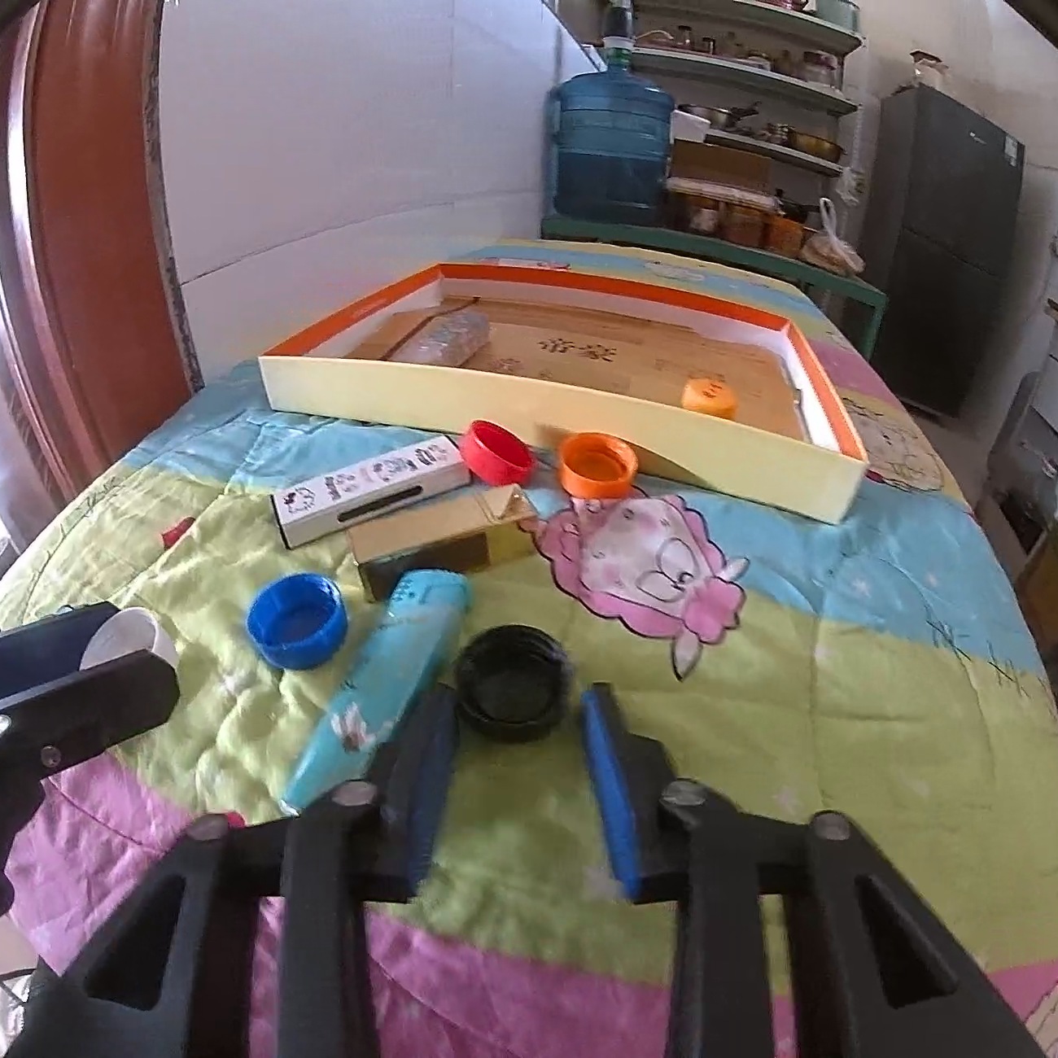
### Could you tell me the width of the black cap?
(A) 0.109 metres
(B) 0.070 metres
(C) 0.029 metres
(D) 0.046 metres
(C)

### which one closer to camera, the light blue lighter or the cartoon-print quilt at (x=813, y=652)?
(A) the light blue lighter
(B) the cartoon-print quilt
(A)

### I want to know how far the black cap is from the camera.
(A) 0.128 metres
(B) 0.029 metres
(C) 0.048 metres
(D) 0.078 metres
(A)

